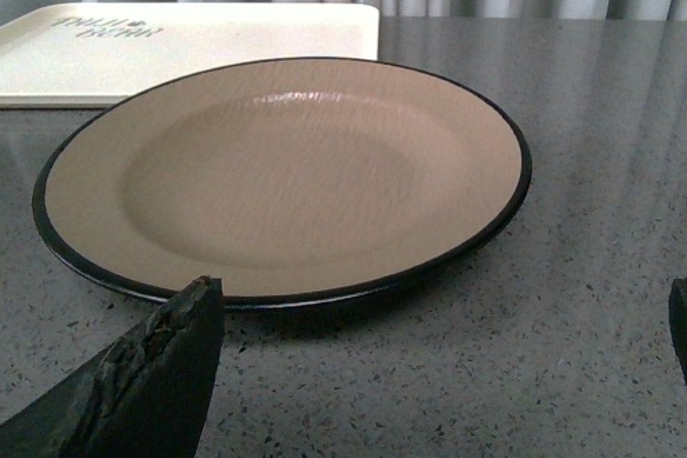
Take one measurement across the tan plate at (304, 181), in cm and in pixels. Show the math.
Physical size ≈ 21.1 cm
Edge pixels: (33, 208), (529, 158)
Size in the image = √((529 - 33)² + (208 - 158)²) = 499 px
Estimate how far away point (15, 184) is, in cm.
32.7
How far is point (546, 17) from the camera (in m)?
0.680
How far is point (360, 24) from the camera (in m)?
0.598
